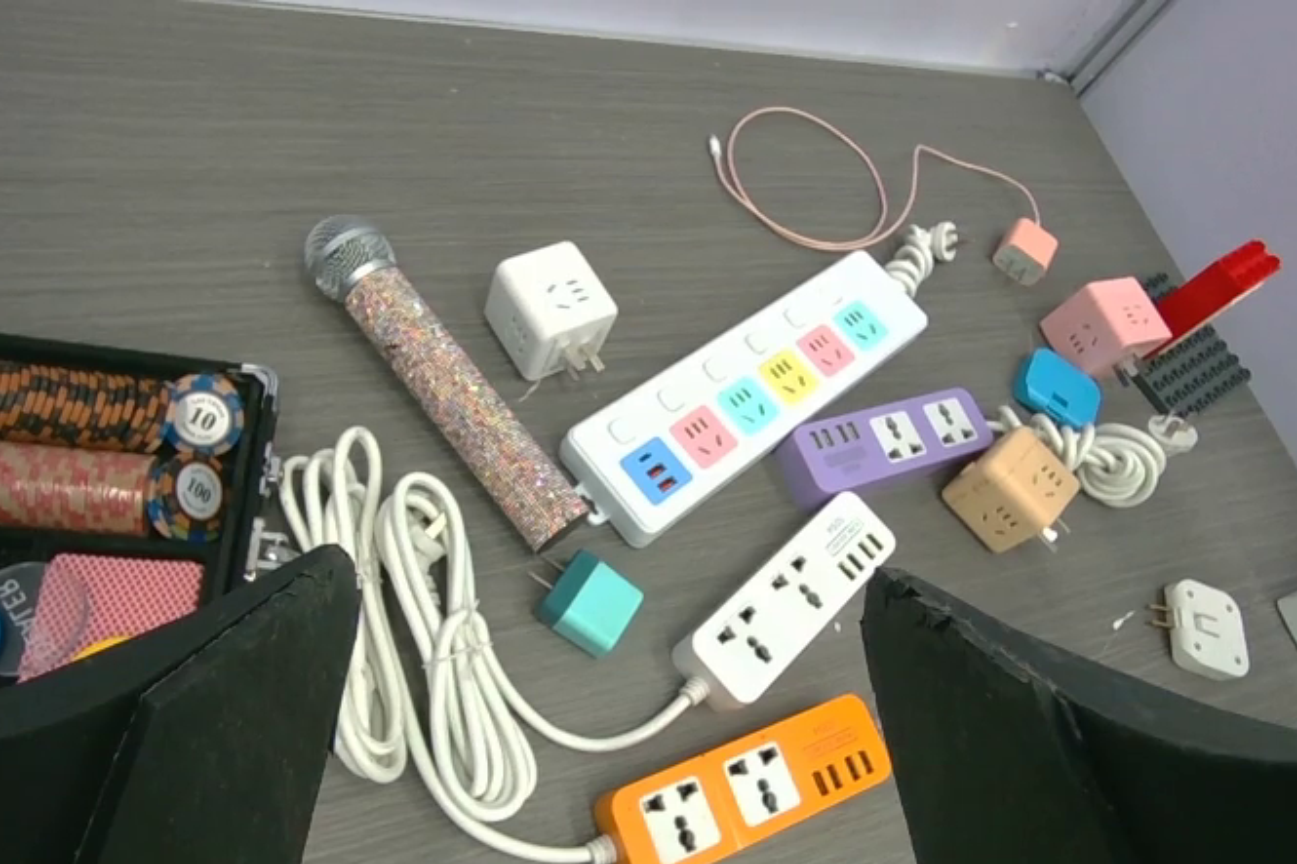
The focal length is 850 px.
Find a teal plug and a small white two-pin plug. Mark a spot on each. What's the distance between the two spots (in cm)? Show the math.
Teal plug: pixel (589, 603), depth ≈ 45.0 cm
Small white two-pin plug: pixel (550, 307), depth ≈ 48.8 cm
Offset across the image ≈ 16.7 cm
Depth offset = 48.8 - 45.0 = 3.8 cm
Total distance = sqrt(offset across the image^2 + depth offset^2) = sqrt(16.7^2 + 3.8^2) = 17.1 cm
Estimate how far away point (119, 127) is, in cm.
51.7
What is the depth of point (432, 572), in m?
0.451
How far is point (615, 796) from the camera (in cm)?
40.7
